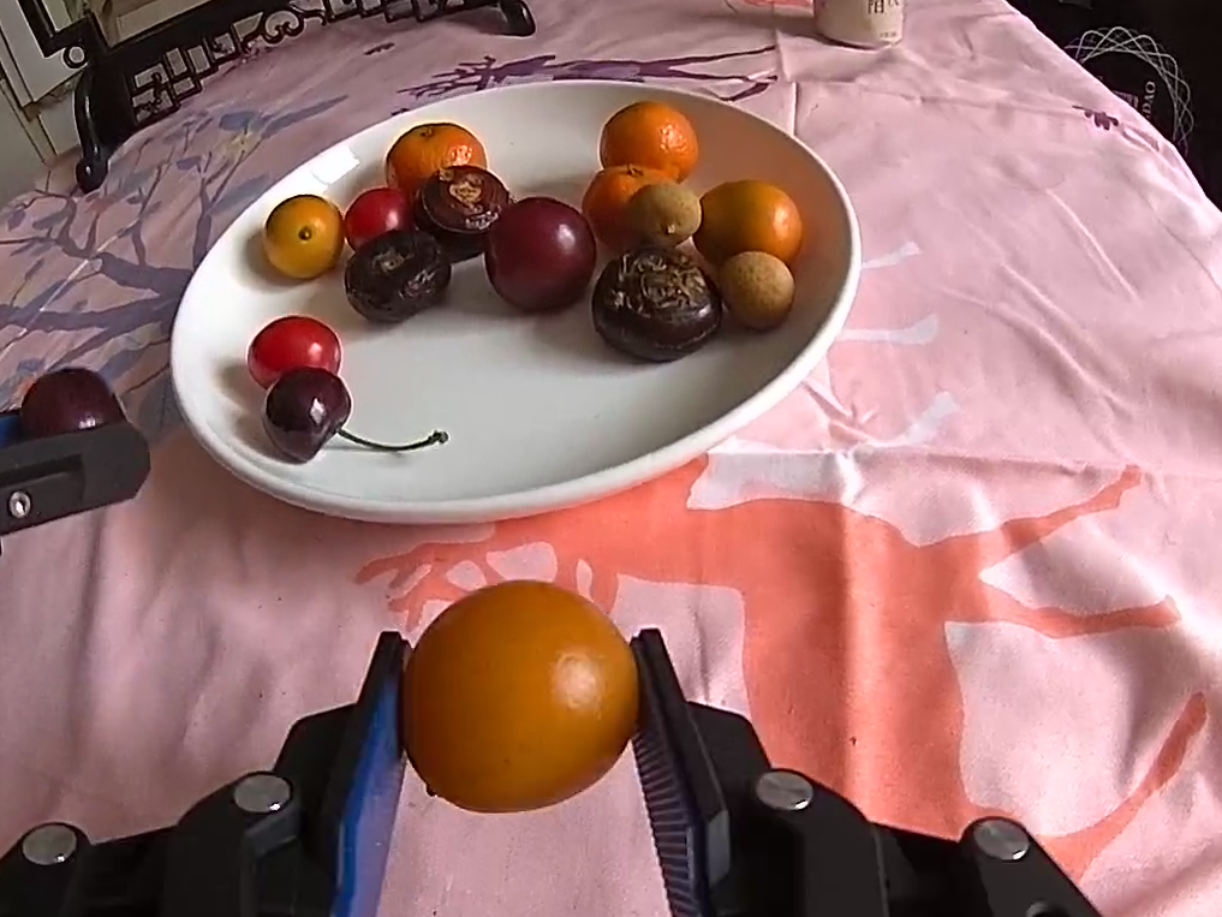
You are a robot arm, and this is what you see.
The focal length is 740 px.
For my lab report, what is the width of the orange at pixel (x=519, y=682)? ~3.5 centimetres
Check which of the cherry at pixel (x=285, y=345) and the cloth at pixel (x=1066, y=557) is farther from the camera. The cherry
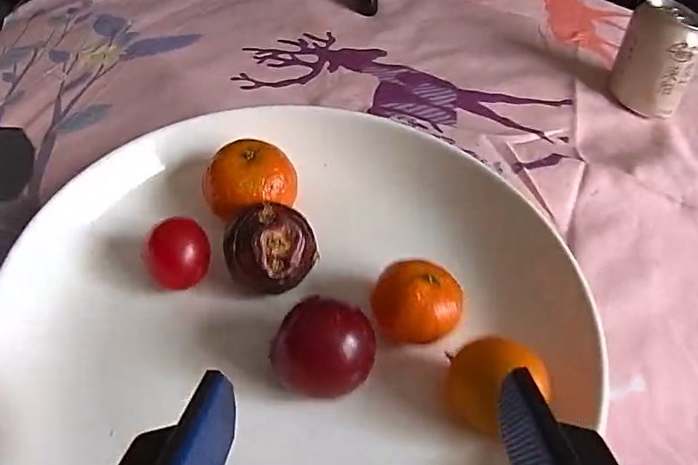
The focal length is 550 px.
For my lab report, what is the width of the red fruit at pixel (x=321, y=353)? ~3.6 centimetres
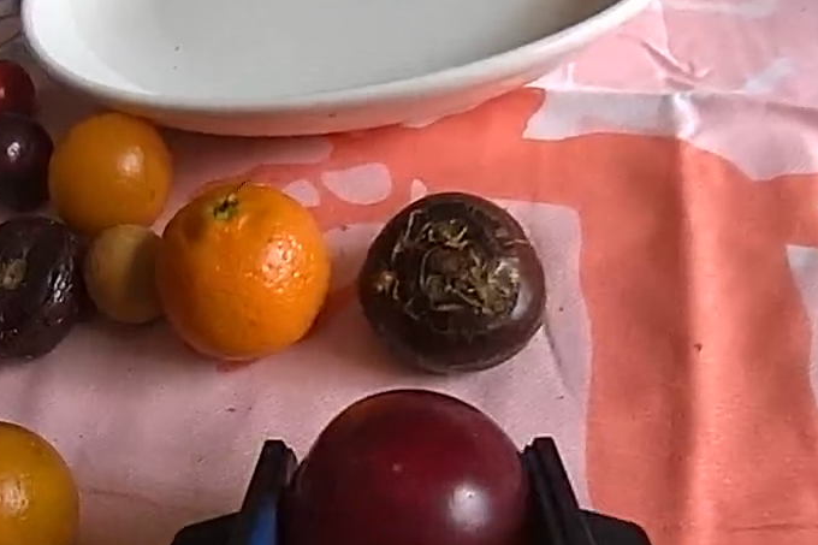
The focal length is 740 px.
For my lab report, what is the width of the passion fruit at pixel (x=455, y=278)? ~3.9 centimetres
